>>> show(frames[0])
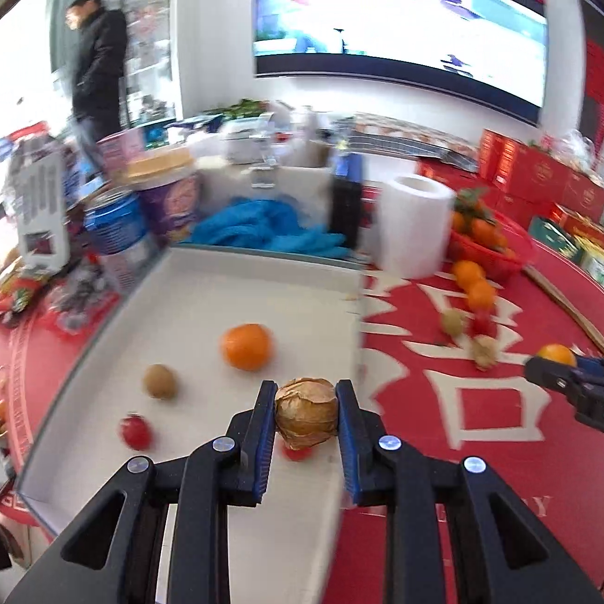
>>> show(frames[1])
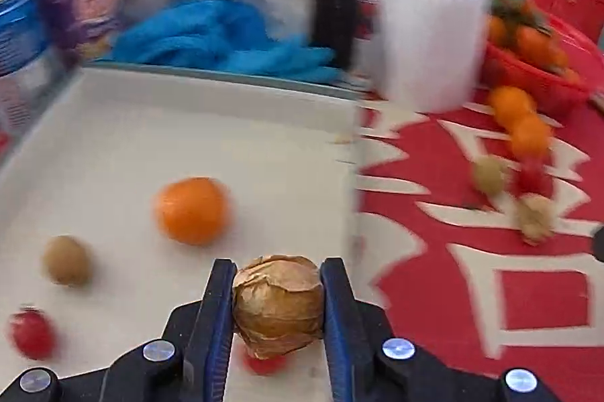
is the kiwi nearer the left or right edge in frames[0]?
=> left
